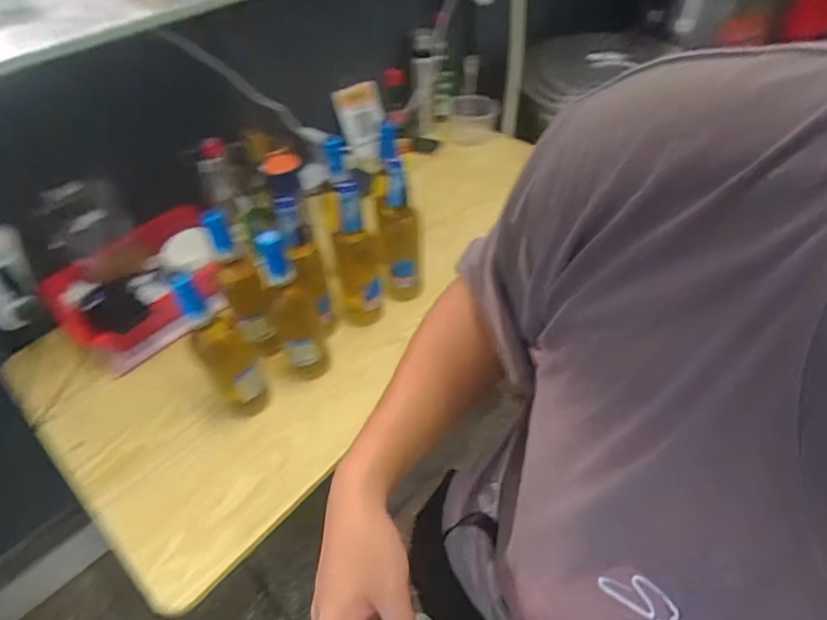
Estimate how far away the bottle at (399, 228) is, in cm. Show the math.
Edges: (390, 158), (406, 299)
True size: about 23.5 cm
Size in the image = sqrt((406 - 390)^2 + (299 - 158)^2) = 142 px
Focal length: about 520 px
Depth = focal length * true size / size in the image = 520 * 23.5 / 142 = 86.1 cm
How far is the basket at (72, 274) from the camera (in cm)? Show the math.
Edges: (43, 301), (200, 214)
True size: about 32.8 cm
Size in the image = sqrt((200 - 43)^2 + (301 - 214)^2) = 179 px
Depth = focal length * true size / size in the image = 520 * 32.8 / 179 = 95.3 cm
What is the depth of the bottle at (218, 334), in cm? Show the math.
Edges: (174, 272), (259, 409)
True size: about 22.7 cm
Size in the image = sqrt((259 - 174)^2 + (409 - 272)^2) = 161 px
Depth = focal length * true size / size in the image = 520 * 22.7 / 161 = 73.3 cm
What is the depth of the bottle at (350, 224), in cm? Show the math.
Edges: (335, 136), (367, 323)
True size: about 31.1 cm
Size in the image = sqrt((367 - 335)^2 + (323 - 136)^2) = 190 px
Depth = focal length * true size / size in the image = 520 * 31.1 / 190 = 85.1 cm
